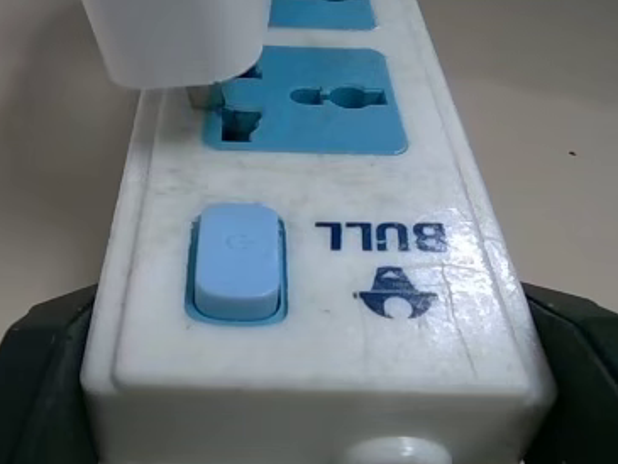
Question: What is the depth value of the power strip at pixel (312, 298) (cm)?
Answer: 8.5

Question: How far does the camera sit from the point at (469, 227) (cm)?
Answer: 9.8

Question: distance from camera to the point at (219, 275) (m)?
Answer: 0.081

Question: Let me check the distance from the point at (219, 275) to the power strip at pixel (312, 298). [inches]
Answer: 0.5

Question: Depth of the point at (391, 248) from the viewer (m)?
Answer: 0.093

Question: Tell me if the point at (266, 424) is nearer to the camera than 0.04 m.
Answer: no

